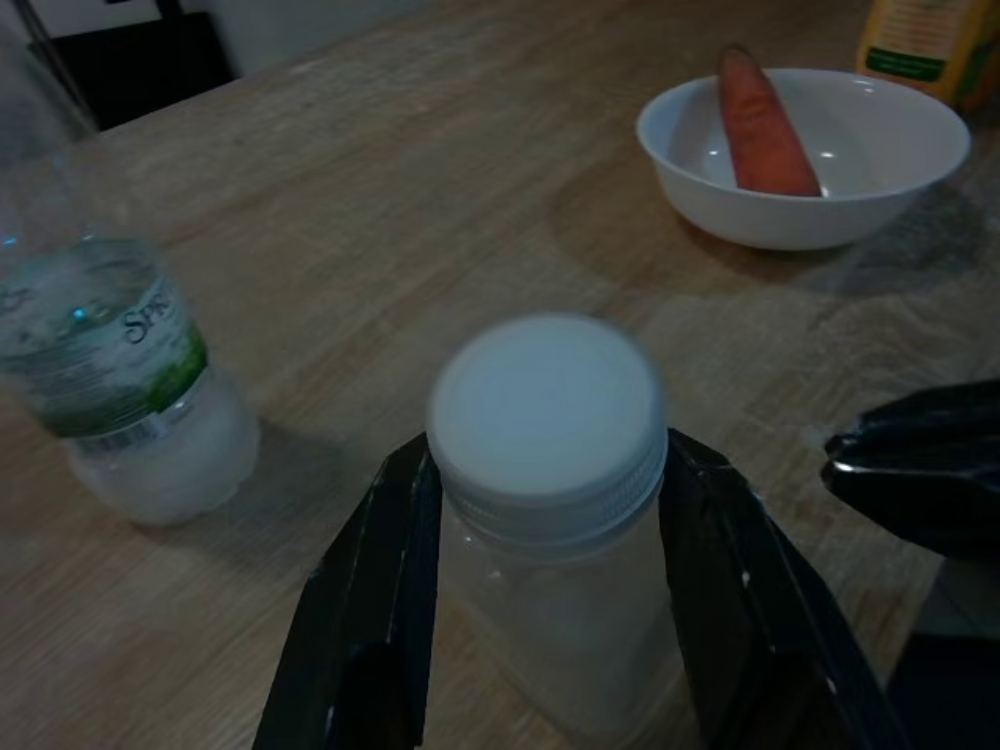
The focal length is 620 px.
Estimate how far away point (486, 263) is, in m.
0.35
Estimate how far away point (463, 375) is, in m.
0.10
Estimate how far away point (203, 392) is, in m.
0.23
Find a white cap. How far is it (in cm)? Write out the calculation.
Position in the image: (547, 425)
Edges: (430, 442), (664, 417)
Apparent span = sqrt((664 - 430)^2 + (442 - 417)^2) = 235 px
Physical span ≈ 3.4 cm
Depth = focal length * physical span / apparent span = 620 * 3.4 / 235 = 9.0 cm
